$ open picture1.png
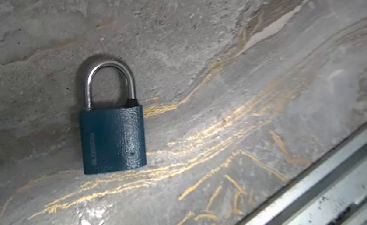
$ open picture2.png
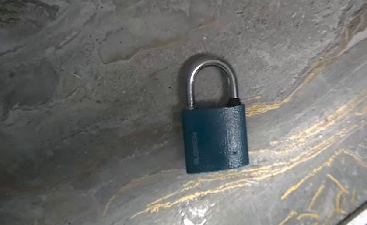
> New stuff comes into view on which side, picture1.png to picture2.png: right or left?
left
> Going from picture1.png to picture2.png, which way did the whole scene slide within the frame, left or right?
right
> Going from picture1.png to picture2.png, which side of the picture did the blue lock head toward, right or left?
right
